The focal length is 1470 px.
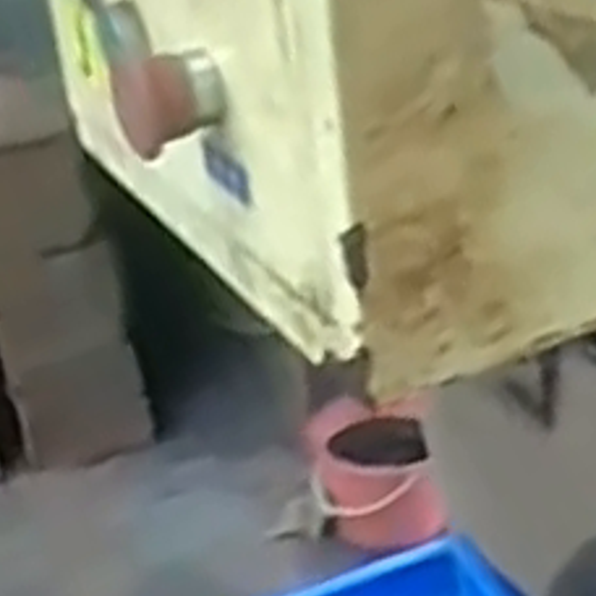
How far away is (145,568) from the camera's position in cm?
214.0

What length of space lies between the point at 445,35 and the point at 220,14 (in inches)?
4.05

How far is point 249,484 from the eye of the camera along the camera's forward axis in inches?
87.54

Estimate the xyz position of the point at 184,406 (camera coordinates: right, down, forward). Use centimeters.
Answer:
(-17.5, 16.7, 226.6)

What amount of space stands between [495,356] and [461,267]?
4.7 centimetres

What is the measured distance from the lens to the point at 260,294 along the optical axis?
54.5 cm

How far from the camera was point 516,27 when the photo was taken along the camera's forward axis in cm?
45.7

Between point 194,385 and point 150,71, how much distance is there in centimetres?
175.8

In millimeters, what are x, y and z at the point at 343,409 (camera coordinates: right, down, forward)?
(67, 162, 2137)

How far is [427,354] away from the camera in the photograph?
1.625 feet

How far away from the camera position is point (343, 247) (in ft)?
1.551

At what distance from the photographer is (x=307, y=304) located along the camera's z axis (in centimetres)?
51.6

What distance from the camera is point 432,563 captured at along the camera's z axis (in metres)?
0.832

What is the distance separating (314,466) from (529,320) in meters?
1.690

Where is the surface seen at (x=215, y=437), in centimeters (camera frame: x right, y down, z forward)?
(-12.4, 21.1, 221.6)

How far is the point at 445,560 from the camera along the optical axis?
0.831 meters
